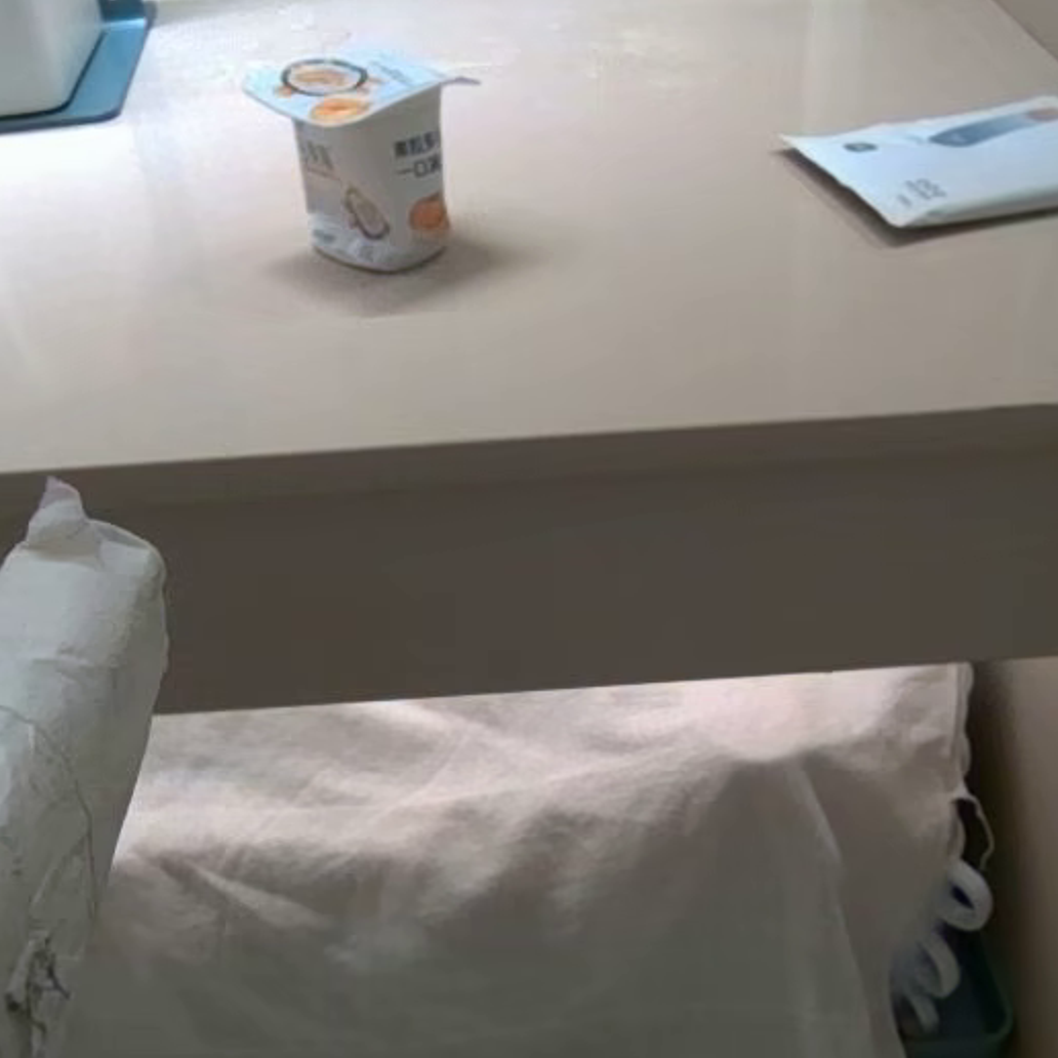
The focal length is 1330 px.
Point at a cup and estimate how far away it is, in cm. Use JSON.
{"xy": [368, 160], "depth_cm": 43.7}
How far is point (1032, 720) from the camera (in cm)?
67.2
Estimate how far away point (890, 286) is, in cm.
43.3
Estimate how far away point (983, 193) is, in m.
0.464
